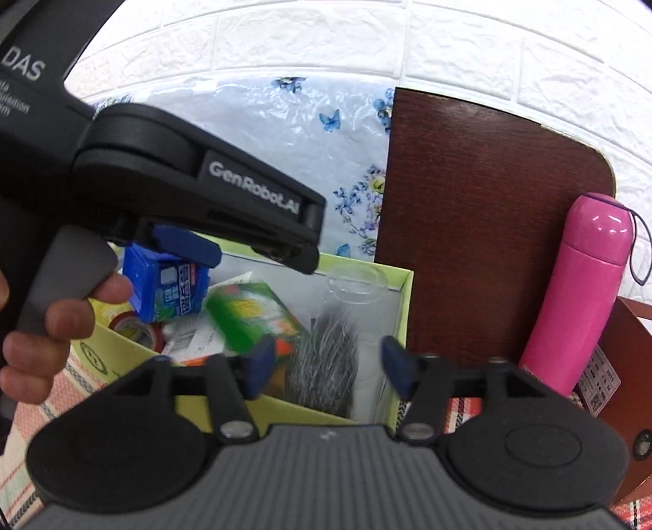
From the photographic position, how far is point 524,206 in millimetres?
210

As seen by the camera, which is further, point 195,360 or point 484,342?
point 484,342

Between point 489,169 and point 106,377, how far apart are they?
0.358m

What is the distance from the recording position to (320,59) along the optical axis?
9.31 inches

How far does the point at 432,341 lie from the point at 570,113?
25.3 cm

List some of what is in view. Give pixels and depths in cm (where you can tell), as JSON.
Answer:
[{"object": "light green box", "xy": [403, 300], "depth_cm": 22.6}, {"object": "green leafy packet", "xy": [254, 317], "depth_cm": 16.9}, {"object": "blue carton", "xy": [165, 290], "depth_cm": 19.7}, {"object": "pink flask", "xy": [583, 288], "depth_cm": 16.6}, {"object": "steel wool scourer", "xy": [324, 370]}]

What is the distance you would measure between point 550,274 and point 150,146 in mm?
289

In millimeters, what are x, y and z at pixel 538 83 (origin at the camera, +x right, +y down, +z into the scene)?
(181, -155, 182)

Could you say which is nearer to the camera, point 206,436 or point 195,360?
point 206,436

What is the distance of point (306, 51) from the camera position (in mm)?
237

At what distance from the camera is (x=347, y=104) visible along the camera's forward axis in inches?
8.88

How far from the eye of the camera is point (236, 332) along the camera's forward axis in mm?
165

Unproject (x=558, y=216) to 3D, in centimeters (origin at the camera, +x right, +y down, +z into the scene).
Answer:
(19.4, -4.0, 20.2)

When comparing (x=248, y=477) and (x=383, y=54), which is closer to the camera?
(x=248, y=477)

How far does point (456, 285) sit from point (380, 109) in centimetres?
16.1

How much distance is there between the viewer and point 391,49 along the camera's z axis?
0.215 metres

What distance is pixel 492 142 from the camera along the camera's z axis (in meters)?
0.202

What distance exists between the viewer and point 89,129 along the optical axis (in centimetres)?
6.1
